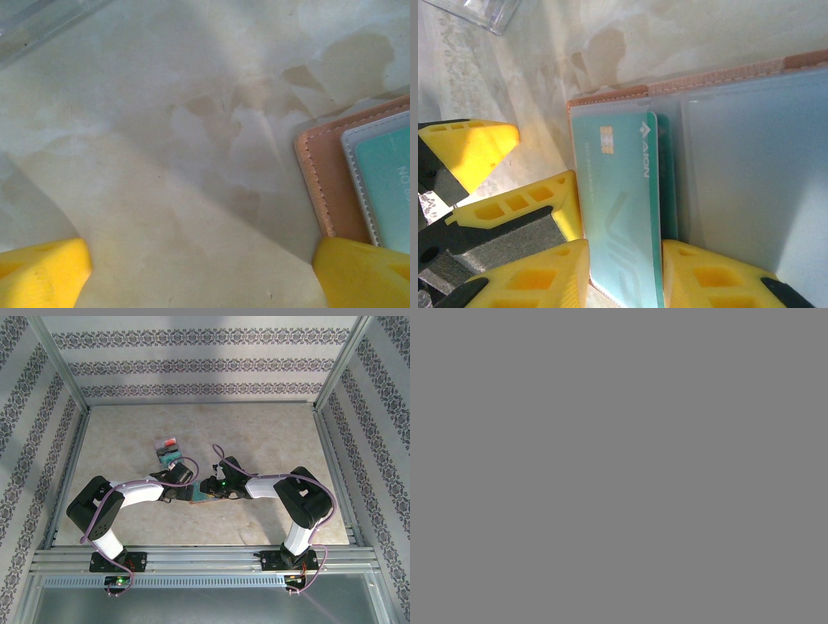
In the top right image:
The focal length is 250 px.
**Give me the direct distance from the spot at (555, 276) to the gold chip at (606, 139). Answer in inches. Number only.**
1.9

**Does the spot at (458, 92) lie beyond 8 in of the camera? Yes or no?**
Yes.

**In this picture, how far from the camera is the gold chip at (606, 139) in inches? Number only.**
3.6

